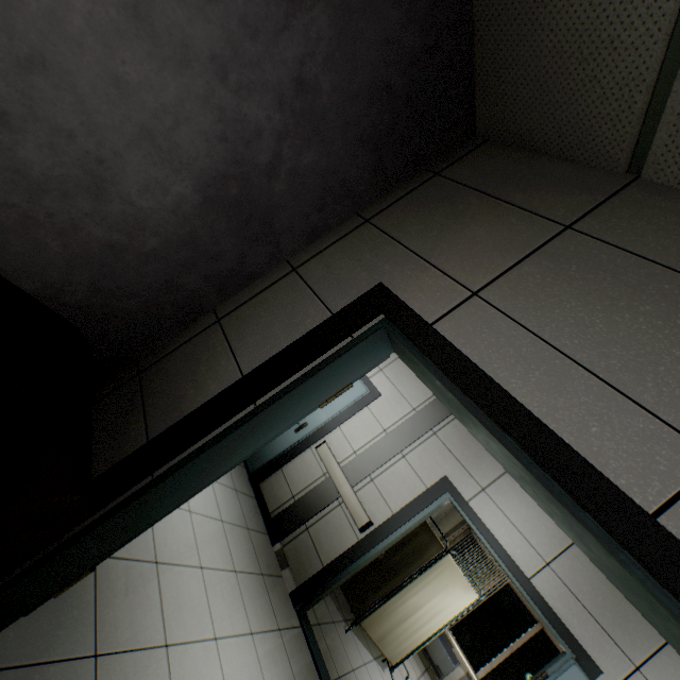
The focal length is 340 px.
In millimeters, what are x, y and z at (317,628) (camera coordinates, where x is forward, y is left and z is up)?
(3854, 259, -3269)

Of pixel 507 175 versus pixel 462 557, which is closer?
pixel 507 175

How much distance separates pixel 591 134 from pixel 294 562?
15.0 feet

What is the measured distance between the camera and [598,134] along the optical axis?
57.3 inches

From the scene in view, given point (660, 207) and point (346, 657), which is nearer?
point (660, 207)

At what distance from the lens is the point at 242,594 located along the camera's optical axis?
9.98ft

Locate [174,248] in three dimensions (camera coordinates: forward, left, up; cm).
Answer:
(160, 78, 43)

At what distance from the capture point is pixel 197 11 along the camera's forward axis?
1170mm

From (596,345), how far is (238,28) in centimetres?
167

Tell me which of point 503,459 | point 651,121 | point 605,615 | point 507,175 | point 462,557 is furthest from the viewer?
point 462,557

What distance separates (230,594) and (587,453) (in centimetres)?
314

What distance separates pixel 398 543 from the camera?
4.94 metres

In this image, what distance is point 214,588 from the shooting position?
2.77 m

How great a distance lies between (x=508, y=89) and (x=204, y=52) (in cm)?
142

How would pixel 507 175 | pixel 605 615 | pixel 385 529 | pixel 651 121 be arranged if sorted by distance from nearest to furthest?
1. pixel 651 121
2. pixel 507 175
3. pixel 605 615
4. pixel 385 529

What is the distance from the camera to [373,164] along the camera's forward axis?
183 centimetres

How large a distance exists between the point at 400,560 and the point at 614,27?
5.59 m

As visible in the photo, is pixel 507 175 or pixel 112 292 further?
pixel 507 175

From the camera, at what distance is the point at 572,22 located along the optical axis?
1303mm

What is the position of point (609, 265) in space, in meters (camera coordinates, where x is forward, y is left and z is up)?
(1.24, -0.98, 0.27)

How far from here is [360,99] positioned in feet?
5.24

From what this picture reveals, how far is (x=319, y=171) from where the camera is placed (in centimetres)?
171

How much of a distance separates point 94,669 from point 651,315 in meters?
2.83
